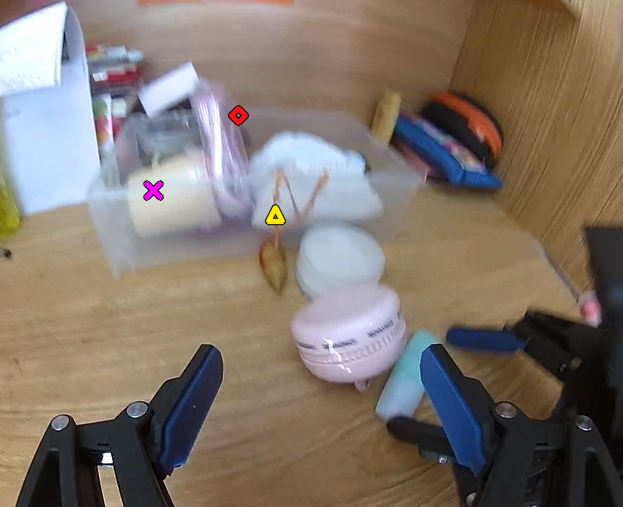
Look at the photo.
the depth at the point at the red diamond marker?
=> approx. 30 cm
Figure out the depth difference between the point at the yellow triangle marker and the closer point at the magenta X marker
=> approx. 5 cm
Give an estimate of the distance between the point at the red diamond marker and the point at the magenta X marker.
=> approx. 17 cm
